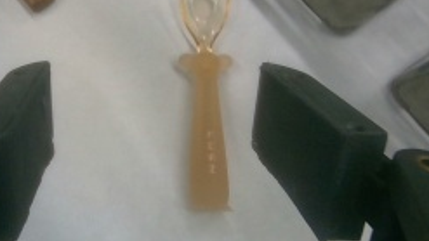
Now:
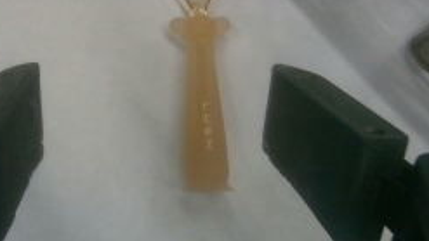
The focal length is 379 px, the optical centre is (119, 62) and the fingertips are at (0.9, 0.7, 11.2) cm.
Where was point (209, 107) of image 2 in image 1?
[213, 136]
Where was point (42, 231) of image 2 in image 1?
out of view
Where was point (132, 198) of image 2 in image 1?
[141, 215]
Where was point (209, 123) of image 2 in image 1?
[212, 150]
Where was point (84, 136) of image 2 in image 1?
[98, 156]
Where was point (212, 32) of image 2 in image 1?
[217, 67]
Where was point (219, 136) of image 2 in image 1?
[221, 161]
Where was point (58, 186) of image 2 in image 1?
[73, 201]
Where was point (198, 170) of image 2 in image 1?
[202, 192]
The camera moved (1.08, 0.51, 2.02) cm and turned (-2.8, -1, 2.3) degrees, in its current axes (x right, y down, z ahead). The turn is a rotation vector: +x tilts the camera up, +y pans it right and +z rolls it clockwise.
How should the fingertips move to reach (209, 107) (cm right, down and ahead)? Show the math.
Match in image 1: (213, 136)
Lens distortion: small
Corrected for the turn = (213, 136) rotated by (2.8, 1, -2.3) degrees = (222, 113)
Disparity in x = 222 − 209 = 13 px
Pixels from centre = 222 − 119 = 103 px
Depth = (focal length × move right − pixels from centre × move ahead) / disparity = (379 × 1.08 − 103 × 2.02) / 13 = (409.32 − 208.06) / 13 = 201.26 / 13 = 15.5 cm
Right of the camera = (x − centre x) × depth / focal length = (209 − 119) × 15.5 / 379 = 3.7 cm
Down from the camera = (y − centre y) × depth / focal length = (107 − 62) × 15.5 / 379 = 1.8 cm
Offset = (right, down, depth) − fingertips = (3.7, 1.8, 15.5) − (0.9, 0.7, 11.2) = (2.8, 1.1, 4.3) cm
Between the fingers? no
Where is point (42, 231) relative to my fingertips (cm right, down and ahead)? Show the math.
Match in image 1: out of view, so can't triangulate
Depth ≈ 16.2 cm
Right of the camera = (x − centre x) × depth / focal length = (42 − 119) × 16.2 / 379 = -3.3 cm
Down from the camera = (y − centre y) × depth / focal length = (231 − 62) × 16.2 / 379 = 7.2 cm
Offset = (right, down, depth) − fingertips = (-3.3, 7.2, 16.2) − (0.9, 0.7, 11.2) = (-4.2, 6.5, 5.0) cm
Between the fingers? no
